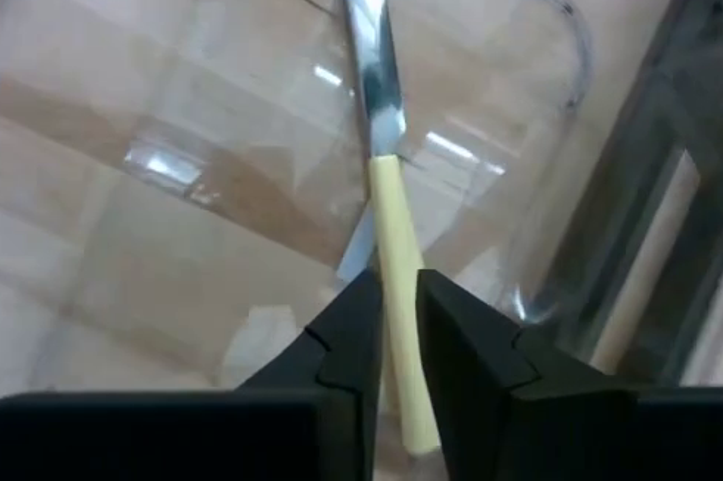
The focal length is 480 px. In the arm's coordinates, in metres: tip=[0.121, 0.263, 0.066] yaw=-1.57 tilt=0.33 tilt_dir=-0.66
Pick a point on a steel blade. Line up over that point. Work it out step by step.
Steel blade: at (367, 56)
Going straight down, the gripper lands at: (351, 242)
Gap right in the image: about 0.005 m
Gap up in the image: about 0.069 m
Image right, in the arm's axes = (cos(yaw), sin(yaw)) = (cos(-1.57), sin(-1.57)) = (0.001, -1.000)
Image up, in the arm's axes = (-sin(yaw), cos(yaw)) = (1.000, 0.001)
Move = gap right * image right + gap up * image up = 0.005 * (0.001, -1.000) + 0.069 * (1.000, 0.001) = (0.069, -0.005) m
New position = tip + move = (0.121, 0.263) + (0.069, -0.005) = (0.190, 0.258) m
Length of the move = sqrt(0.069^2 + (-0.005)^2) = 0.069 m
Already lined up (within 0.02 m)? 0.069 >= 0.02, so no
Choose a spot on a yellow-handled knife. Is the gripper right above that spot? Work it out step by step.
Yellow-handled knife: at (390, 216)
Going straight down, the gripper lands at: (351, 242)
Gap right in the image: about 0.013 m
Gap up in the image: about 0.011 m
Image right, in the arm's axes = (cos(yaw), sin(yaw)) = (cos(-1.57), sin(-1.57)) = (0.001, -1.000)
Image up, in the arm's axes = (-sin(yaw), cos(yaw)) = (1.000, 0.001)
Move = gap right * image right + gap up * image up = 0.013 * (0.001, -1.000) + 0.011 * (1.000, 0.001) = (0.011, -0.013) m
New position = tip + move = (0.121, 0.263) + (0.011, -0.013) = (0.132, 0.250) m
Length of the move = sqrt(0.011^2 + (-0.013)^2) = 0.017 m
Lined up (within 0.02 m)? 0.017 < 0.02, so yes
